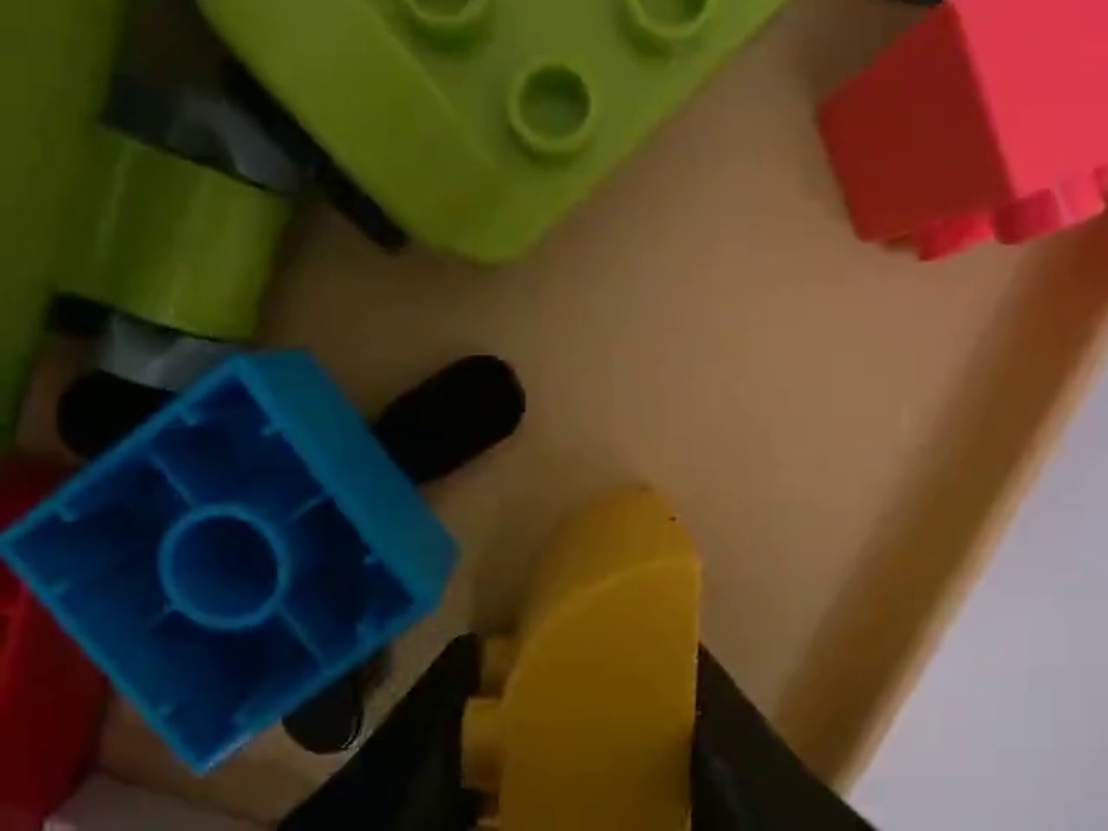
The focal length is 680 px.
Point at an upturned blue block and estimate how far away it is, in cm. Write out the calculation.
Pixel: (227, 561)
Edge pixels: (137, 429), (331, 683)
Size in the image = √((331 - 137)² + (683 - 429)²) = 320 px
True size ≈ 3.2 cm
Depth = focal length · true size / size in the image = 680 · 3.2 / 320 = 6.8 cm
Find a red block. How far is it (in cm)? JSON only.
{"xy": [918, 141], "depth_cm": 7.3}
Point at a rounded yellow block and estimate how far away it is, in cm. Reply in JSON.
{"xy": [606, 695], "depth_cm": 6.8}
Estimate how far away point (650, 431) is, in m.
0.096
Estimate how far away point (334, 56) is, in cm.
6.3
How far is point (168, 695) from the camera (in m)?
0.070
